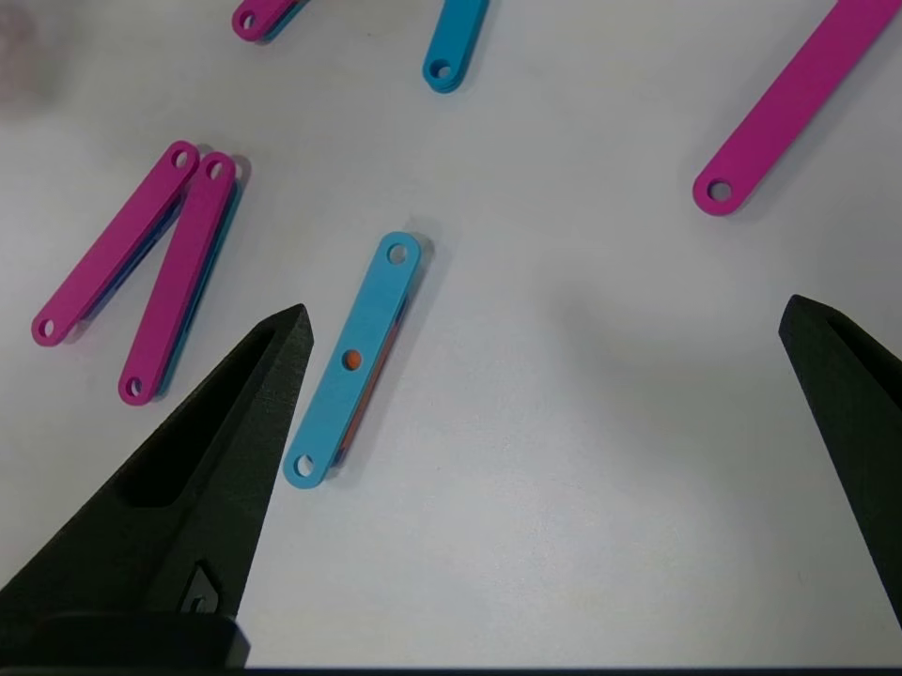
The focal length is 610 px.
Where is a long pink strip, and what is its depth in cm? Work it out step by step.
Pixel: (84, 287)
Edges: (39, 344), (194, 146)
Span in the image = √((194 - 39)² + (344 - 146)²) = 251 px
Physical span ≈ 12.9 cm
Depth = focal length · physical span / span in the image = 610 · 12.9 / 251 = 31.4 cm
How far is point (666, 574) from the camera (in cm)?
23.3
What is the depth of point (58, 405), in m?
0.316
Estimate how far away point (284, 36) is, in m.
0.307
